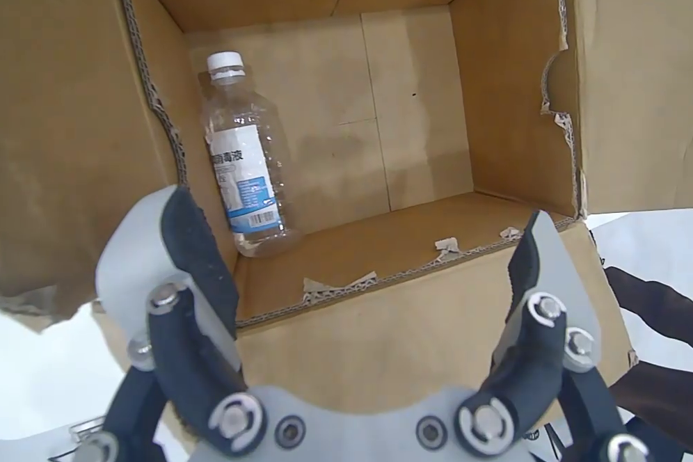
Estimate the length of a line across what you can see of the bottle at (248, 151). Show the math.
True size ≈ 18.9 cm
Opposite edges: (224, 51), (274, 254)
Apparent size = √((274 - 224)² + (254 - 51)²) = 209 px
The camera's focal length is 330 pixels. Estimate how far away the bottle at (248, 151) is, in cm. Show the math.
Distance from the camera = focal length · true size / apparent size = 330 · 18.9 / 209 = 29.8 cm
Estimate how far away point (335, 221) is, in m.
0.379
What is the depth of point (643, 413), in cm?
87.3
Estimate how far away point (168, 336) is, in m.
0.072
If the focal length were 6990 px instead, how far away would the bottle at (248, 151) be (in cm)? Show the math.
Distance from the camera = focal length · true size / apparent size = 6990 · 18.9 / 209 = 632.1 cm
